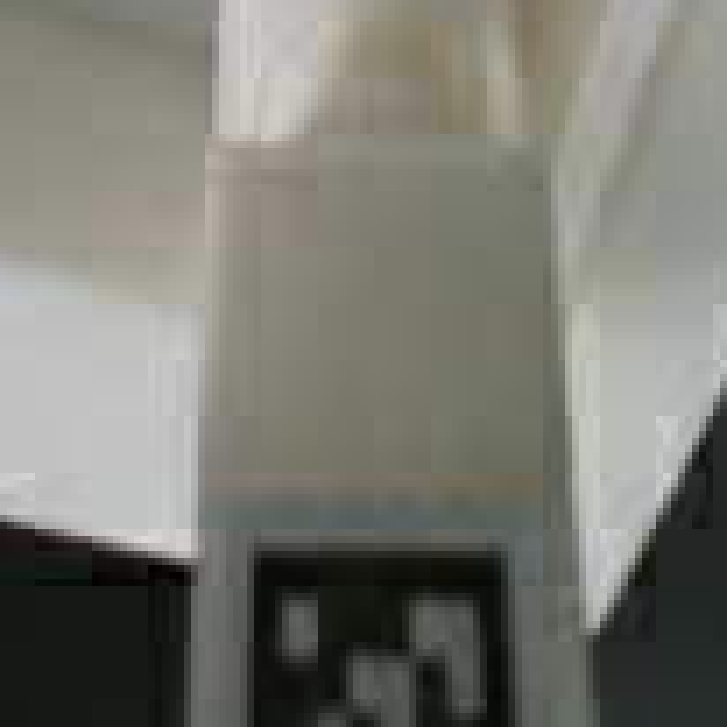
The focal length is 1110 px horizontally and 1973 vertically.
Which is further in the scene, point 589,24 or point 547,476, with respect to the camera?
point 589,24

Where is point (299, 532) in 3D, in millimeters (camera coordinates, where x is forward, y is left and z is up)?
(87, 5, -7)

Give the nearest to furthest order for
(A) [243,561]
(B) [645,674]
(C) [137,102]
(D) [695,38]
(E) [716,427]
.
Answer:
(A) [243,561] < (D) [695,38] < (C) [137,102] < (E) [716,427] < (B) [645,674]

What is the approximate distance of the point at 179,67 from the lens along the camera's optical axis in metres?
0.140

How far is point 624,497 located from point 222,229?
6.9 cm

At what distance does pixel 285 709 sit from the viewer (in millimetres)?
83

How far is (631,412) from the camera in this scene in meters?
0.136

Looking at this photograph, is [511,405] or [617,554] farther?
[617,554]

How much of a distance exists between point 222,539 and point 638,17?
52 mm

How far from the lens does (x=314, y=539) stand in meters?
0.087

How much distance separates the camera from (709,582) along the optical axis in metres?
0.205

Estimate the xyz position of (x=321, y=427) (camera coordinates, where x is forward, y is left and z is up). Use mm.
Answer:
(90, 3, -3)

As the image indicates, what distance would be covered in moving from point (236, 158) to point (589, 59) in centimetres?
3.9

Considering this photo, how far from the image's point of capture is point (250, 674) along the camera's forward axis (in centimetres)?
8.4

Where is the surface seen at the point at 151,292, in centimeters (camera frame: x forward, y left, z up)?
(12.6, 2.4, 0.5)

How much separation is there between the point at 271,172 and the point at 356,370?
0.013 metres

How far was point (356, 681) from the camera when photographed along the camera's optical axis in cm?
8.4

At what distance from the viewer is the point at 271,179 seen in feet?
0.316

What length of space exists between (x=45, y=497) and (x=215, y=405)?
0.058 metres

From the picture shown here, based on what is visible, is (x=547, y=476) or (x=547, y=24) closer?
(x=547, y=476)

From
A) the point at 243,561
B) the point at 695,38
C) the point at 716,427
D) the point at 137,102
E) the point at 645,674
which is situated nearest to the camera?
the point at 243,561

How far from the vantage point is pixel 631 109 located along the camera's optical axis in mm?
115
